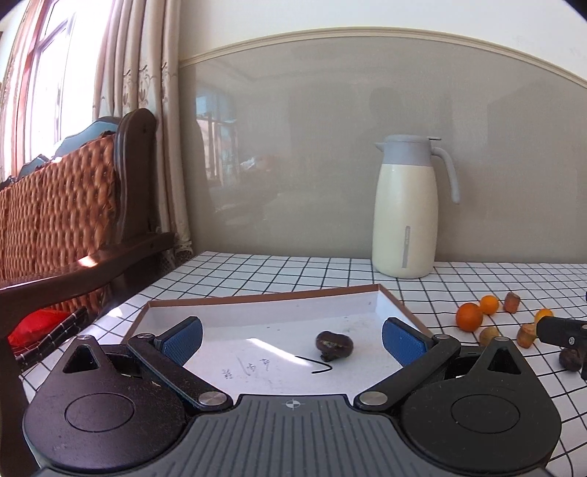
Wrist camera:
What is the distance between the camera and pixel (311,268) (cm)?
about 58 centimetres
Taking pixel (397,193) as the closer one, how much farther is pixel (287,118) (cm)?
about 13 centimetres
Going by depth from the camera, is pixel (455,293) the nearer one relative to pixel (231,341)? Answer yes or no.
no
